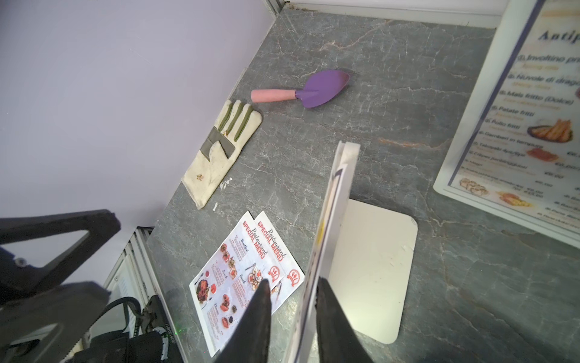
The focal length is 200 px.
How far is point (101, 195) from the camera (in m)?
0.48
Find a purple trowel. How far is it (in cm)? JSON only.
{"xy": [325, 83], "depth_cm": 38.2}
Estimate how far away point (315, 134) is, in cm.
37.7
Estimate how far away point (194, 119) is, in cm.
55.0
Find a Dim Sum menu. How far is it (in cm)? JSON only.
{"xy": [518, 167], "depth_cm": 17.1}
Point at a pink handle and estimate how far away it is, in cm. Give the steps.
Pixel: (260, 95)
Endpoints: (251, 96), (295, 95)
Apparent span = √((295 − 251)² + (96 − 95)²) = 44 px
Actual span ≈ 9.7 cm
Depth = focal length × actual span ÷ apparent span = 200 × 9.7 ÷ 44 = 44.1 cm
